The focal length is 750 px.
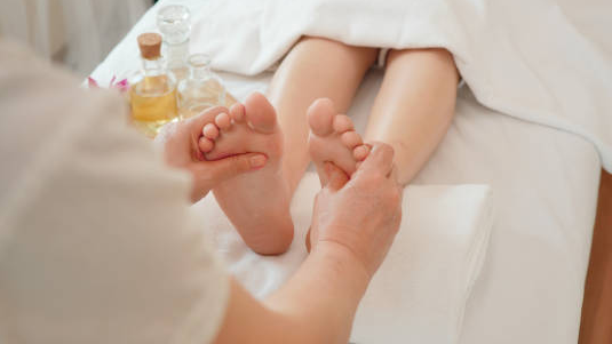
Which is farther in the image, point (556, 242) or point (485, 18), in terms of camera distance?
point (485, 18)

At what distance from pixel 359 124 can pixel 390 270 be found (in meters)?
0.40

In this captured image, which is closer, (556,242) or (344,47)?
(556,242)

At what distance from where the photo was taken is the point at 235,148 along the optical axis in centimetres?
102

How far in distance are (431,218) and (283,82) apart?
37 centimetres

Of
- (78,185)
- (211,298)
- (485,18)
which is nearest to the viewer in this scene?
(78,185)

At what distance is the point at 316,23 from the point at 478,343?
657mm

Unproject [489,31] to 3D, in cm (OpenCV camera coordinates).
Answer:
(35, -27, 142)

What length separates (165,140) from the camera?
3.47ft

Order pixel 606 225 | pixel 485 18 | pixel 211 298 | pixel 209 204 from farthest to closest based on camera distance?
pixel 606 225, pixel 485 18, pixel 209 204, pixel 211 298

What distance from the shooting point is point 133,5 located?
2493 mm

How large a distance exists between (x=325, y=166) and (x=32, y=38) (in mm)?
1467

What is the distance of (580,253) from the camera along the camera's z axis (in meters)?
1.17

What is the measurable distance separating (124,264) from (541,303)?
30.7 inches

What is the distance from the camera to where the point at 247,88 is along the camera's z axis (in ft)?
4.77

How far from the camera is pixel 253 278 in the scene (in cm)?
109

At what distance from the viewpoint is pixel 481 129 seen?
4.41 ft

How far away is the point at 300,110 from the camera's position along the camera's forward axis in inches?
49.9

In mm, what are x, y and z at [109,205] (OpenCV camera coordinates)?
(-111, 19, 426)

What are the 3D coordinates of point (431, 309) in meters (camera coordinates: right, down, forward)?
(0.17, 0.18, 1.00)

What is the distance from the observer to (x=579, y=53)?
4.91 feet

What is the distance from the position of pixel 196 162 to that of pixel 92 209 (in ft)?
2.06

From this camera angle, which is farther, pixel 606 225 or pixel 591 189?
pixel 606 225
